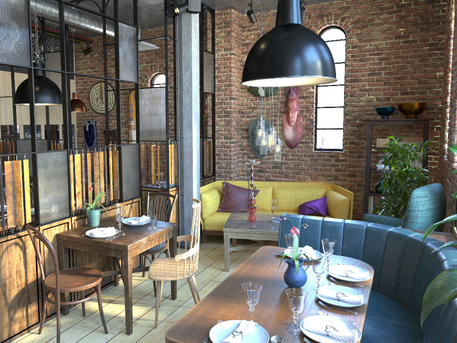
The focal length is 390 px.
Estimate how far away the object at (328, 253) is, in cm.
263.1
